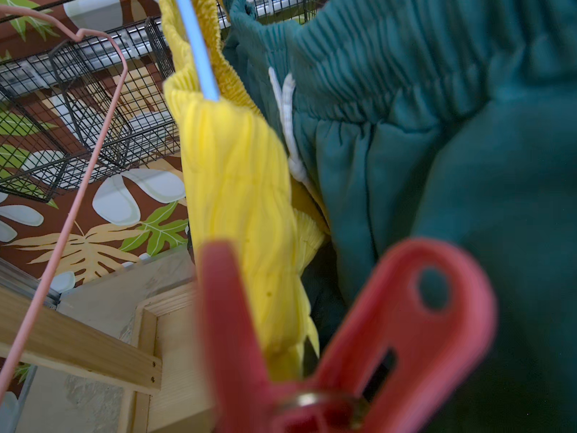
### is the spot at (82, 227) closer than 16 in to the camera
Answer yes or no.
No

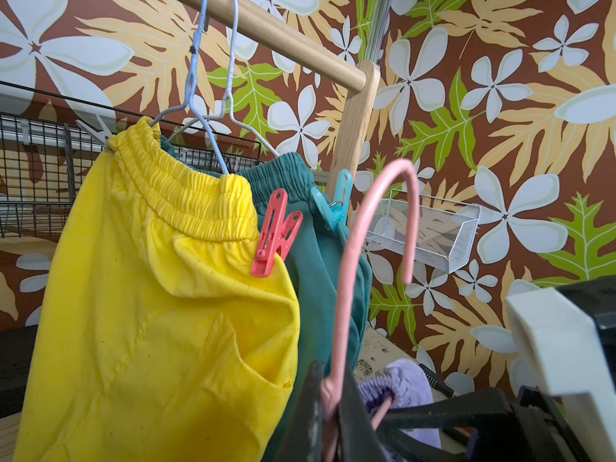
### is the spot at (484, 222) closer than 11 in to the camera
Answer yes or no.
No

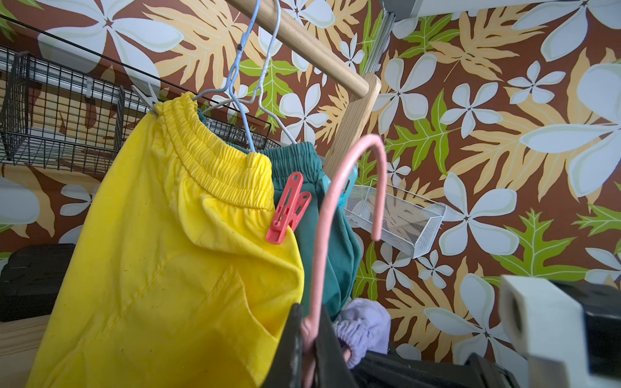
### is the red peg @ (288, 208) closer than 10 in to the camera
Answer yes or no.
Yes

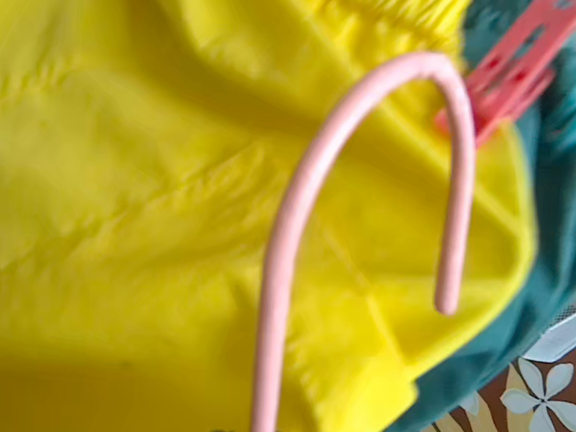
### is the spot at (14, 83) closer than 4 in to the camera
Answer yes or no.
No

